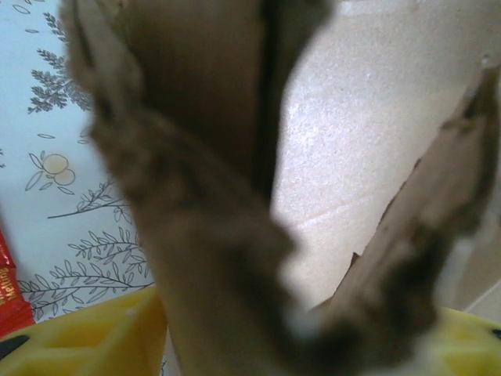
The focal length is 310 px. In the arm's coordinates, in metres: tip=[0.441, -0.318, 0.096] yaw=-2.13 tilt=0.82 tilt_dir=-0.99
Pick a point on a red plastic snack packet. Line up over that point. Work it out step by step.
Red plastic snack packet: at (16, 315)
Spot straight below the gripper: (203, 290)
Error right in the picture ≈ -0.075 m
Error up in the picture ≈ -0.006 m
Picture right, in the arm's axes = (cos(yaw), sin(yaw)) = (cos(-2.13), sin(-2.13)) = (-0.531, -0.848)
Picture up, in the arm's axes = (-sin(yaw), cos(yaw)) = (0.848, -0.531)
Move = error right · picture right + error up · picture up = -0.075 · (-0.531, -0.848) + (-0.006) · (0.848, -0.531) = (0.035, 0.067) m
Target = tip + move = (0.441, -0.318) + (0.035, 0.067) = (0.476, -0.251) m
Distance to move = √(0.035² + 0.067²) = 0.076 m
Lined up to begin with (within 0.02 m)? 0.076 ≥ 0.02, so no
